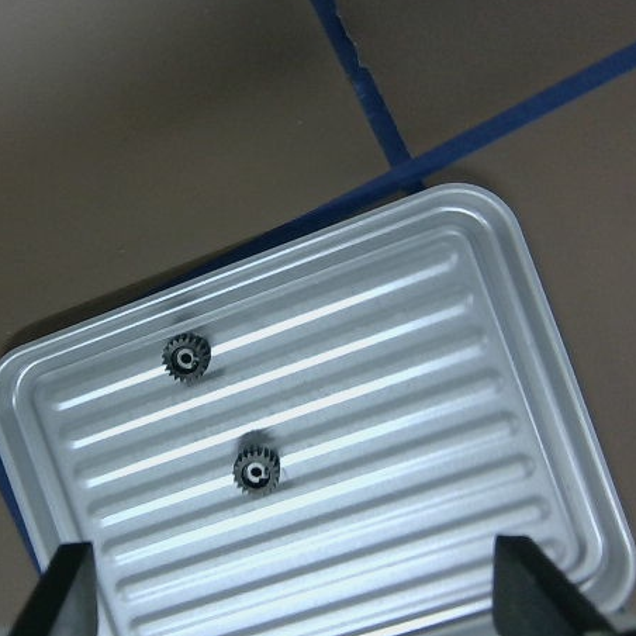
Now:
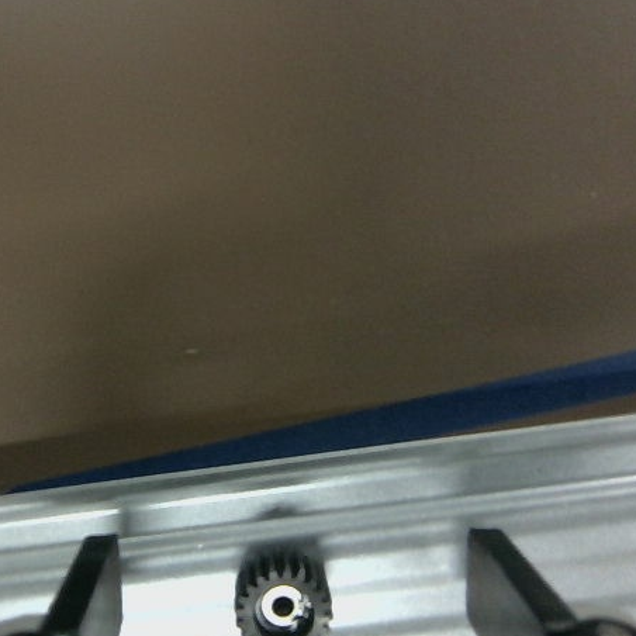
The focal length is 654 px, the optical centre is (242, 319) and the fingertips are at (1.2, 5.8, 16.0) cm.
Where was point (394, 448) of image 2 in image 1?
[226, 267]
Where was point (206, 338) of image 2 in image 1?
[126, 241]
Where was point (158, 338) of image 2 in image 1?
[104, 247]
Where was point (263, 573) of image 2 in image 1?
[176, 347]
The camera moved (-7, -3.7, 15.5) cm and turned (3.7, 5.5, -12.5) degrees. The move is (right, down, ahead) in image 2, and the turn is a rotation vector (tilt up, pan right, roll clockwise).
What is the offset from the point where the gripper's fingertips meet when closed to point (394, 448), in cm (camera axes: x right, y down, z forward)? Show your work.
Match in image 1: (226, 267)
Lens distortion: small
Without the rotation = (226, 267) rotated by (-3.7, -5.5, 12.5) degrees = (171, 300)
Parallax in x = 171 − 394 = -223 px
Pixels from centre = 171 − 242 = -71 px
Depth = (focal length × move right − pixels from centre × move ahead) ÷ parallax = (654 × (-7) − (-71) × 15.5) ÷ (-223) = (-4578 − (-1100.5)) ÷ (-223) = -3477.5 ÷ (-223) = 15.6 cm
Right of the camera = (x − centre x) × depth ÷ focal length = (394 − 242) × 15.6 ÷ 654 = 3.6 cm
Down from the camera = (y − centre y) × depth ÷ focal length = (448 − 319) × 15.6 ÷ 654 = 3.1 cm
Offset = (right, down, depth) − fingertips = (3.6, 3.1, 15.6) − (1.2, 5.8, 16.0) = (2.4, -2.7, -0.4) cm
Between the fingers? no
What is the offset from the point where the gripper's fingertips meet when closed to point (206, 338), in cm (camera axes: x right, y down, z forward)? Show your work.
Match in image 1: (126, 241)
Lens distortion: small
Without the rotation = (126, 241) rotated by (-3.7, -5.5, 12.5) degrees = (77, 252)
Parallax in x = 77 − 206 = -129 px
Pixels from centre = 77 − 242 = -165 px
Depth = (focal length × move right − pixels from centre × move ahead) ÷ parallax = (654 × (-7) − (-165) × 15.5) ÷ (-129) = (-4578 − (-2557.5)) ÷ (-129) = -2020.5 ÷ (-129) = 15.7 cm
Right of the camera = (x − centre x) × depth ÷ focal length = (206 − 242) × 15.7 ÷ 654 = -0.9 cm
Down from the camera = (y − centre y) × depth ÷ focal length = (338 − 319) × 15.7 ÷ 654 = 0.5 cm
Offset = (right, down, depth) − fingertips = (-0.9, 0.5, 15.7) − (1.2, 5.8, 16.0) = (-2.1, -5.3, -0.3) cm
Between the fingers? no
